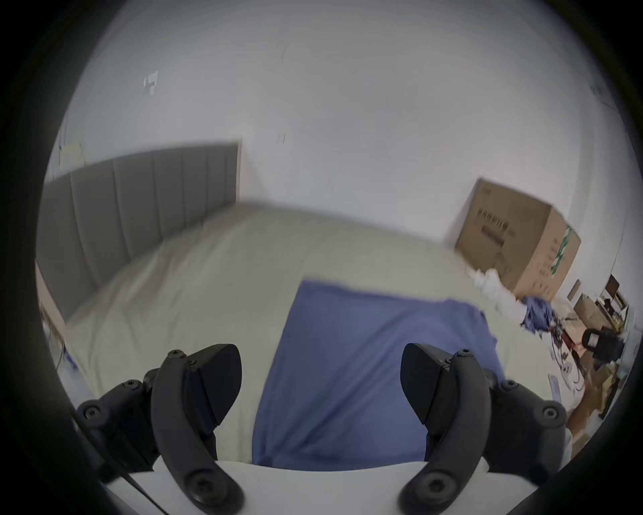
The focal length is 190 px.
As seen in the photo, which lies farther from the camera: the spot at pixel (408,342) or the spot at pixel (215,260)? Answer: the spot at pixel (215,260)
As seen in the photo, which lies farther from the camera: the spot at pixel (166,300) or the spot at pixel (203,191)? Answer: the spot at pixel (203,191)
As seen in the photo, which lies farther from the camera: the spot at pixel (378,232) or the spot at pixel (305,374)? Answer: the spot at pixel (378,232)
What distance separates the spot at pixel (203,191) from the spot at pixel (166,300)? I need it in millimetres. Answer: 607 mm
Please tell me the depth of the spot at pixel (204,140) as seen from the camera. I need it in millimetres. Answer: 973 mm
